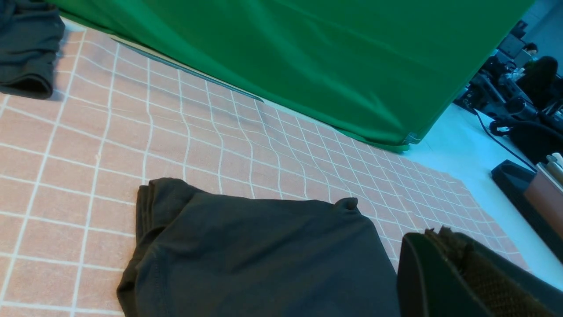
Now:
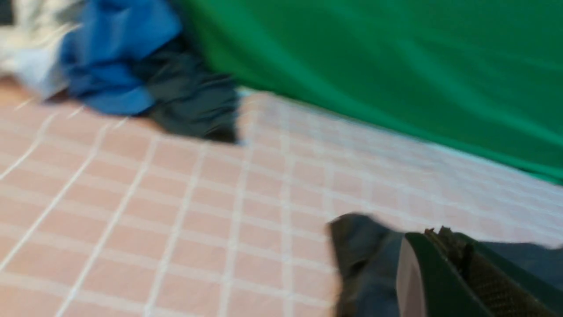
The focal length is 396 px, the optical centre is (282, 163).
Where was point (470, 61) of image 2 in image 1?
[304, 29]
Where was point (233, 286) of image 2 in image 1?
[22, 257]
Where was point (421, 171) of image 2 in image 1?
[246, 130]
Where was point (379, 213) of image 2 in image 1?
[196, 174]
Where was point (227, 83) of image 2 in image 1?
[50, 16]
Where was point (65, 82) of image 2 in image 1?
out of view
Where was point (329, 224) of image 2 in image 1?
[138, 190]
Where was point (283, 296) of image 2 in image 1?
[76, 263]
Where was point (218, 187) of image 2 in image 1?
[19, 149]
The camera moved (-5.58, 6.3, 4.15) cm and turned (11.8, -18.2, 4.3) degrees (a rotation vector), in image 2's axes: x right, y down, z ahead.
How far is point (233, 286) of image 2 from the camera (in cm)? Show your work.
Match in image 1: (22, 257)
Lens distortion: small
Without the rotation = (22, 257) rotated by (-11.8, 18.2, -4.3) degrees = (174, 343)
Parallax in x = 174 - 233 = -59 px
Pixels from centre = 174 - 282 = -108 px
Depth = (focal length * move right - pixels from centre * move ahead) / parallax = (396 * (-5.58) - (-108) * 4.15) / (-59) = (-2209.68 - (-448.2)) / (-59) = -1761.48 / (-59) = 29.9 cm
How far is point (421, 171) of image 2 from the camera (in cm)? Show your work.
Match in image 1: (246, 130)
Lens distortion: small
Without the rotation = (246, 130) rotated by (-11.8, 18.2, -4.3) degrees = (375, 211)
Parallax in x = 375 - 421 = -46 px
Pixels from centre = 375 - 282 = 93 px
Depth = (focal length * move right - pixels from centre * move ahead) / parallax = (396 * (-5.58) - 93 * 4.15) / (-46) = (-2209.68 - 385.95) / (-46) = -2595.63 / (-46) = 56.4 cm
